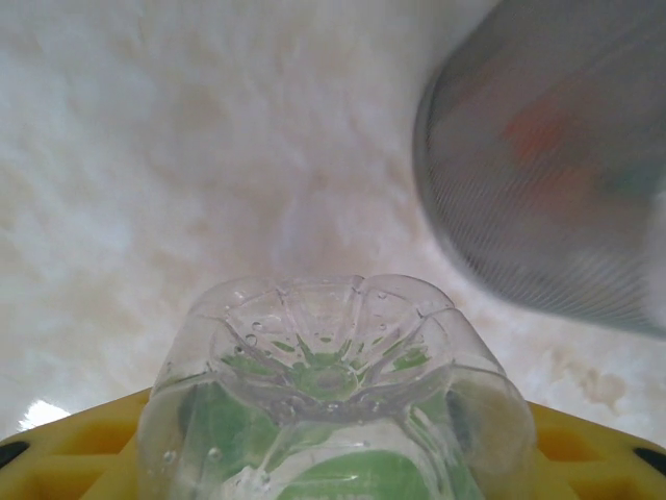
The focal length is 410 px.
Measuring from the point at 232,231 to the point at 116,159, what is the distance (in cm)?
7.5

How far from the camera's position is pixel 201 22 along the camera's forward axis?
24.1 centimetres

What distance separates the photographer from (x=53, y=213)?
217 mm

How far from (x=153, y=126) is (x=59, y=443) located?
0.20m

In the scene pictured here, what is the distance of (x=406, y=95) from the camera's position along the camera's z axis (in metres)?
0.28

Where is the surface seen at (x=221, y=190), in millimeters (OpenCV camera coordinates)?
(-62, -37, 240)

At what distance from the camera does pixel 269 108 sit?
0.819ft

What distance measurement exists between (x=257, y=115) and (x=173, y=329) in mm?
136

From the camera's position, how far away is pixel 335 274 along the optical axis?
25.6 cm

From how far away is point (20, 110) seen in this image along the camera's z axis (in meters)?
0.21

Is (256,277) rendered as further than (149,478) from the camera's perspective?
Yes

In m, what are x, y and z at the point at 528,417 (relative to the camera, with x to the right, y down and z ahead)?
(0.037, 0.030, 0.074)

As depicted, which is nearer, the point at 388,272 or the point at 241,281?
the point at 241,281

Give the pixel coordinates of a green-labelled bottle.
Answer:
[331, 418]

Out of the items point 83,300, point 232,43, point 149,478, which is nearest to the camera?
point 149,478

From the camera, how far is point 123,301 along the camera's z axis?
224 mm

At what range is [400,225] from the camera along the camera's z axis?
0.27 meters

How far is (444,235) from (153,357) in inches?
7.69
